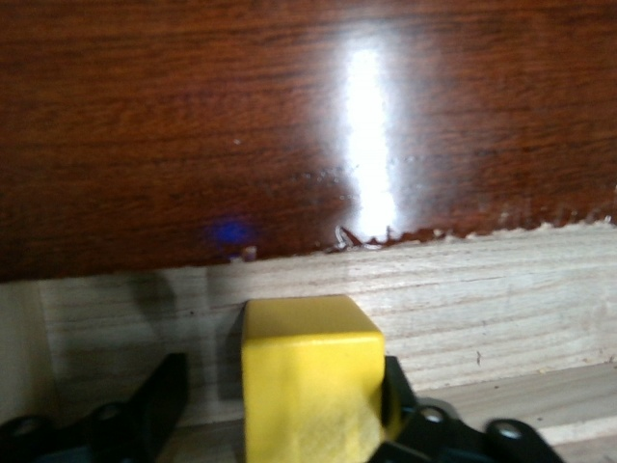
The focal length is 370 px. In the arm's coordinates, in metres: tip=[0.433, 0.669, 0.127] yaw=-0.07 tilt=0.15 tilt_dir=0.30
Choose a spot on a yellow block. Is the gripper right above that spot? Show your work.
Yellow block: pixel (308, 381)
Going straight down, the gripper lands at: (286, 368)
Offset right in the image ≈ 0.005 m
Offset up in the image ≈ 0.011 m (measured parallel to the ground, though from here the point appears below the landing spot)
Image right, in the arm's axes = (cos(yaw), sin(yaw)) = (cos(-0.07), sin(-0.07)) = (0.998, -0.070)
Image up, in the arm's axes = (-sin(yaw), cos(yaw)) = (0.070, 0.998)
Move = offset right × image right + offset up × image up = 0.005 × (0.998, -0.070) + 0.011 × (0.070, 0.998) = (0.006, 0.011) m
Goal = tip + move = (0.433, 0.669) + (0.006, 0.011) = (0.439, 0.680) m
Distance to move = √(0.006² + 0.011²) = 0.013 m
Lined up (within 0.02 m)? 0.013 < 0.02, so yes
